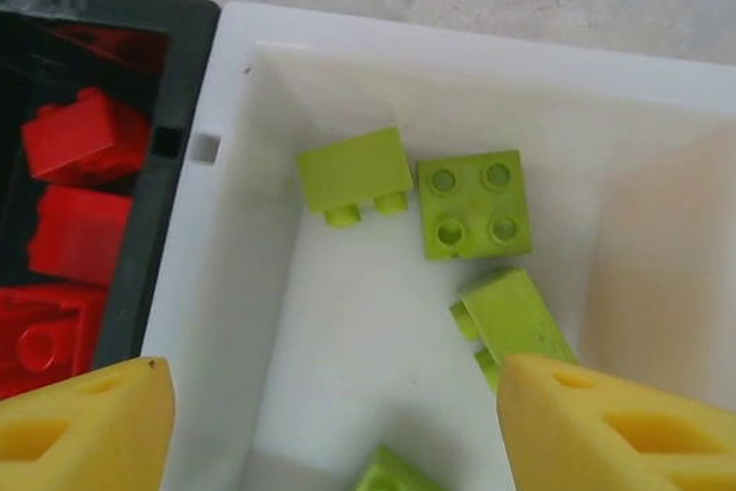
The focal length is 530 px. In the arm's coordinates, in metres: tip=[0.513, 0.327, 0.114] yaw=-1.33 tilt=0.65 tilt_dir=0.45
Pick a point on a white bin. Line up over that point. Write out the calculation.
White bin: at (309, 338)
Spot straight below the gripper: (374, 332)
Offset right in the image ≈ -0.022 m
Offset up in the image ≈ -0.002 m
Image right, in the arm's axes = (cos(yaw), sin(yaw)) = (cos(-1.33), sin(-1.33)) = (0.238, -0.971)
Image up, in the arm's axes = (-sin(yaw), cos(yaw)) = (0.971, 0.238)
Move = offset right · image right + offset up · image up = -0.022 · (0.238, -0.971) + (-0.002) · (0.971, 0.238) = (-0.007, 0.021) m
Target = tip + move = (0.513, 0.327) + (-0.007, 0.021) = (0.506, 0.348) m
Length of the move = √((-0.007)² + 0.021²) = 0.022 m
Lined up before moving (within 0.02 m)? 0.022 ≥ 0.02, so no
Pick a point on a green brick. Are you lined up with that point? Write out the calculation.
Green brick: at (472, 195)
Spot straight below the gripper: (374, 332)
Offset right in the image ≈ 0.032 m
Offset up in the image ≈ 0.043 m
Image right, in the arm's axes = (cos(yaw), sin(yaw)) = (cos(-1.33), sin(-1.33)) = (0.238, -0.971)
Image up, in the arm's axes = (-sin(yaw), cos(yaw)) = (0.971, 0.238)
Move = offset right · image right + offset up · image up = 0.032 · (0.238, -0.971) + 0.043 · (0.971, 0.238) = (0.049, -0.021) m
Target = tip + move = (0.513, 0.327) + (0.049, -0.021) = (0.562, 0.306) m
Length of the move = √(0.049² + (-0.021)²) = 0.053 m
Lined up (within 0.02 m)? 0.053 ≥ 0.02, so no
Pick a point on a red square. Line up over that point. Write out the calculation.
Red square: at (90, 141)
Spot straight below the gripper: (374, 332)
Offset right in the image ≈ -0.090 m
Offset up in the image ≈ 0.063 m
Image right, in the arm's axes = (cos(yaw), sin(yaw)) = (cos(-1.33), sin(-1.33)) = (0.238, -0.971)
Image up, in the arm's axes = (-sin(yaw), cos(yaw)) = (0.971, 0.238)
Move = offset right · image right + offset up · image up = -0.090 · (0.238, -0.971) + 0.063 · (0.971, 0.238) = (0.040, 0.102) m
Target = tip + move = (0.513, 0.327) + (0.040, 0.102) = (0.553, 0.429) m
Length of the move = √(0.040² + 0.102²) = 0.110 m
Lined up before moving (within 0.02 m)? 0.110 ≥ 0.02, so no
